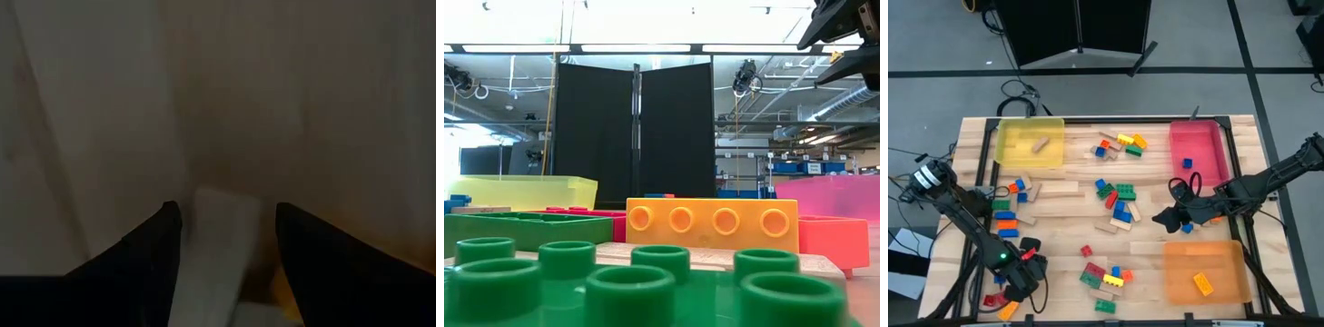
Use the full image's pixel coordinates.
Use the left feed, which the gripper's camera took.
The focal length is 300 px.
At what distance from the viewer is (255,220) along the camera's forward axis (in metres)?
0.121

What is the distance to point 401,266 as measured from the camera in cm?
6.4

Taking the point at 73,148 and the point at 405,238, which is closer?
the point at 73,148

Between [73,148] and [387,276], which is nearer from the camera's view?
[387,276]

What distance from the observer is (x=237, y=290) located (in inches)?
4.79

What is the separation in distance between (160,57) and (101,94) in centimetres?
2.6

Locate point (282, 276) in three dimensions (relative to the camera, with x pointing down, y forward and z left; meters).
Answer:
(0.047, 0.122, -0.027)

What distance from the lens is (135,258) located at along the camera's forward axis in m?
0.063

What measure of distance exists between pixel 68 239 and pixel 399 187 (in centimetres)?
13.8

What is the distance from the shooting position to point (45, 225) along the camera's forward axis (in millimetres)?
113

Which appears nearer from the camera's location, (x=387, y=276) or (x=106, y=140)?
(x=387, y=276)

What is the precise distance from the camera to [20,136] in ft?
0.346

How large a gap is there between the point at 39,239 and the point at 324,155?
119 millimetres

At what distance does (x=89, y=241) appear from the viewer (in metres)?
0.116

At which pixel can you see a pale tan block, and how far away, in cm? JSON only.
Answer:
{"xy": [219, 238], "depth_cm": 12.1}

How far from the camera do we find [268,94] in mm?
113

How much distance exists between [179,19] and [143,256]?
0.083m

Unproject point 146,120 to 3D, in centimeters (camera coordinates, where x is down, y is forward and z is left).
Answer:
(-1.6, 11.0, 2.7)
